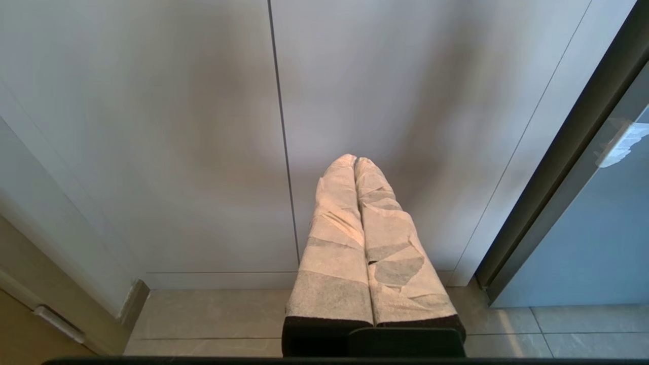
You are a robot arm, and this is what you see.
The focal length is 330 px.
[request] How far off is the spot at column 19, row 21 from whoever took this picture? Use a full sentence.
[reply] From the lens, the spot at column 19, row 21 is about 44.5 cm away.
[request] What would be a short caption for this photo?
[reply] Wrapped gripper fingers facing pale panels
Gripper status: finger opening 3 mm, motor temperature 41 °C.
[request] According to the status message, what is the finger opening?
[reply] 3 mm
[request] How far does the camera sit from the tiled floor seen at column 213, row 314? Use a full sentence.
[reply] The z-distance from the camera to the tiled floor seen at column 213, row 314 is 93.3 cm.
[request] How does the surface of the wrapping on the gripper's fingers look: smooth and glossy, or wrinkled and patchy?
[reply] wrinkled and patchy
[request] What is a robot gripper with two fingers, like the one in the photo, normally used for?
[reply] grasping and holding objects
[request] What's farther from the viewpoint: the pale cabinet doors seen at column 152, row 126 or the spot at column 264, row 181? Use a full sentence.
[reply] Of the pale cabinet doors seen at column 152, row 126 and the spot at column 264, row 181, the more distant from the viewpoint is the spot at column 264, row 181.
[request] Camera-to-spot at column 569, row 269 range? Use a full sentence.
[reply] In camera coordinates, the spot at column 569, row 269 has a depth of 83.6 cm.
